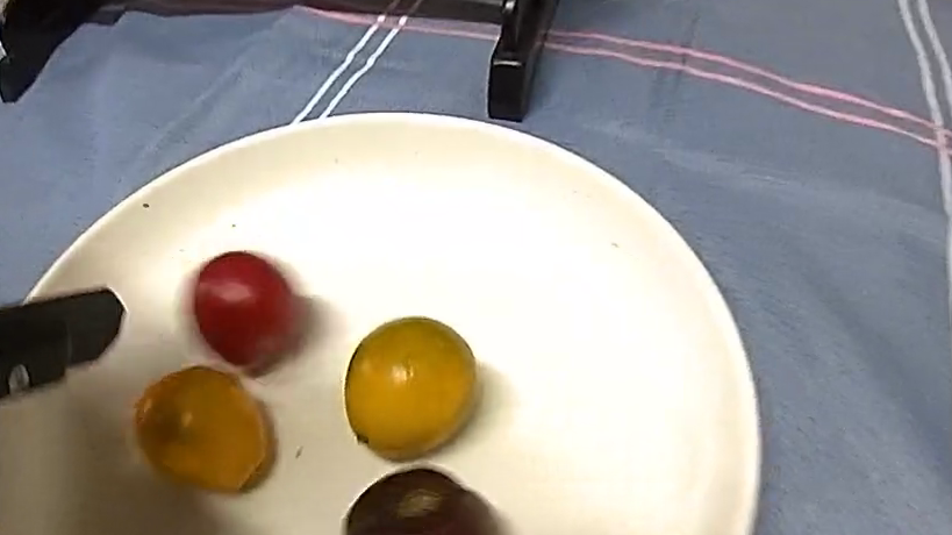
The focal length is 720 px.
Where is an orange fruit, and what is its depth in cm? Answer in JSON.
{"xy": [204, 428], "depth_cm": 20.3}
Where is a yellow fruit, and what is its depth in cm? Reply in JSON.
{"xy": [412, 386], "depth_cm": 20.1}
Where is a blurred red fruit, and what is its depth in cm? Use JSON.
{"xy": [245, 308], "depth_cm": 21.9}
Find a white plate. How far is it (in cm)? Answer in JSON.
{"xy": [442, 190], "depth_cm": 27.1}
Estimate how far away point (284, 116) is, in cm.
33.9
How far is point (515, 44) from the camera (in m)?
0.312
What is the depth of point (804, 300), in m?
0.237
